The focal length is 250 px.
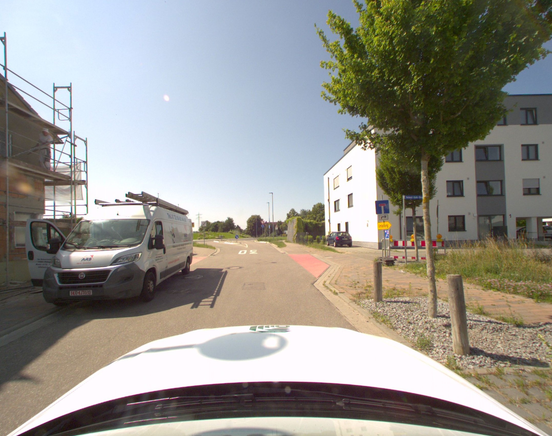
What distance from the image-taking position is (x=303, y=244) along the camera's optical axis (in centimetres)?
2933

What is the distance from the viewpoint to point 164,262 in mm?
6695

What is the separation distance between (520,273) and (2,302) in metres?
12.4

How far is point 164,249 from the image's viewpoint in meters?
6.73

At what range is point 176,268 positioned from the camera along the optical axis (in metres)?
7.81

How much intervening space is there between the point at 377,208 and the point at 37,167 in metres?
13.5

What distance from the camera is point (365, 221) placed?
2277cm

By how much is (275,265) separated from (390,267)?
4794 millimetres

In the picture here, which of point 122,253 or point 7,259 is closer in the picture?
point 122,253

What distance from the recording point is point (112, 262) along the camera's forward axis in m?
4.95

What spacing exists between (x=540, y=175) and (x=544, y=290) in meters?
23.8

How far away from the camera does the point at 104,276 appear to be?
4869 mm

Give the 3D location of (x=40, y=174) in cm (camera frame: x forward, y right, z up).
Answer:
(940, -926, 167)

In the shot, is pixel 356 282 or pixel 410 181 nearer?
pixel 356 282

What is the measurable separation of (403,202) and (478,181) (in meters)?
14.8

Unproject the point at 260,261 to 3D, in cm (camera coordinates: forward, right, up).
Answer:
(1335, -86, -236)

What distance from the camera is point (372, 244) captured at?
21521 mm

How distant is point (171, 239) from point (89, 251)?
8.21 ft

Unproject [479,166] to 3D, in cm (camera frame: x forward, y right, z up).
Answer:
(2123, 1655, 411)

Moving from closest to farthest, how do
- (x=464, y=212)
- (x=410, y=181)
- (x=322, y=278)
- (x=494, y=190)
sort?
1. (x=322, y=278)
2. (x=410, y=181)
3. (x=464, y=212)
4. (x=494, y=190)

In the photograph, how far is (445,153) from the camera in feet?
14.5

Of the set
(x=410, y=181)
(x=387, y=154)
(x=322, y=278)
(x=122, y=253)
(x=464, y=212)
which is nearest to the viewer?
(x=387, y=154)

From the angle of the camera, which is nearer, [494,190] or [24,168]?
[24,168]
